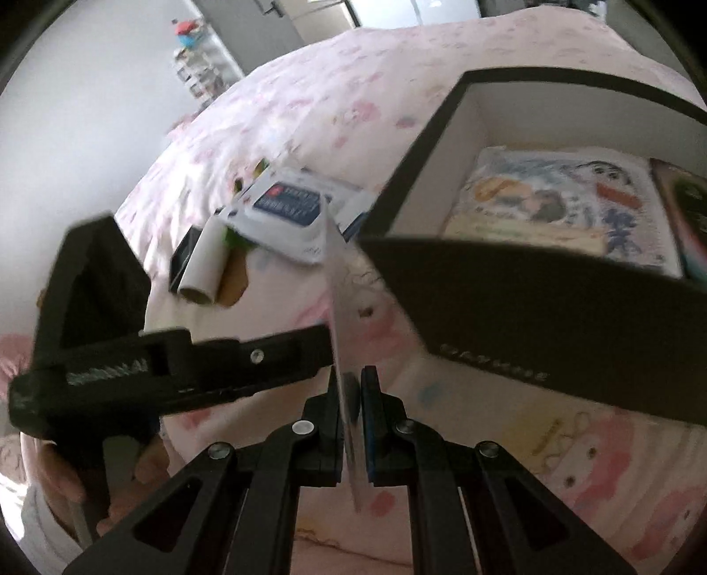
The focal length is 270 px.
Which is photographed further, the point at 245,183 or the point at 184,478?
the point at 245,183

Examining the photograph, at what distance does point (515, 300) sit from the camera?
86 mm

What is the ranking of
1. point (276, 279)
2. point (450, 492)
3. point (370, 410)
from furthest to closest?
point (276, 279) → point (370, 410) → point (450, 492)

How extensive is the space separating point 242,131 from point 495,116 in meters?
0.516

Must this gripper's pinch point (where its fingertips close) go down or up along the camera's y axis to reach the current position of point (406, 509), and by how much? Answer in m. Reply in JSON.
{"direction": "down", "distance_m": 0.089}

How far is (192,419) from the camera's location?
203 millimetres

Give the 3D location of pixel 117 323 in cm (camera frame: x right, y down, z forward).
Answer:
(-12.9, 1.1, 10.9)

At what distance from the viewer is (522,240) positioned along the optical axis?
0.138 metres

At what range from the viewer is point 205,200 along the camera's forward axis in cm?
37.1

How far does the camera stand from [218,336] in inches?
9.35

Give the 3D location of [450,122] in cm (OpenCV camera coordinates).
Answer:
(7.1, -12.9, 15.3)

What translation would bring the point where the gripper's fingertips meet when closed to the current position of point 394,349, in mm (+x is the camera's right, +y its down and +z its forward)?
(29, -5, 50)

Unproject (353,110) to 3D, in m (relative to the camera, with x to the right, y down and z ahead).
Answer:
(0.005, -0.309, 0.359)

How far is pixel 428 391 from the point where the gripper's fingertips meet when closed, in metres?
0.062

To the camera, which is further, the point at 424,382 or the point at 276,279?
the point at 276,279

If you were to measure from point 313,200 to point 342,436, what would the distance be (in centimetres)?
21.9

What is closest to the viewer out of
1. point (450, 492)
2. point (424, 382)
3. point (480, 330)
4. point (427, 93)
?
point (450, 492)

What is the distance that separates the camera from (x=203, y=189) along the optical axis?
38.9 cm

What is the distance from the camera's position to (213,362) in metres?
0.080

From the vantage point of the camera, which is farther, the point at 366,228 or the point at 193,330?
the point at 193,330

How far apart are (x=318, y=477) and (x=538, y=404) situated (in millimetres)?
139

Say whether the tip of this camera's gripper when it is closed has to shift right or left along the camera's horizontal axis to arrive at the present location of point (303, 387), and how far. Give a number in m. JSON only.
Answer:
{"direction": "left", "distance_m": 0.034}

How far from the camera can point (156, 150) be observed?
158.6cm

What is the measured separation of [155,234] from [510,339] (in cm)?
52.2

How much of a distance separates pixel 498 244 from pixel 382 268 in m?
0.053

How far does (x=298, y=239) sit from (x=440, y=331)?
0.481ft

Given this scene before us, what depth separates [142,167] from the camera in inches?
60.72
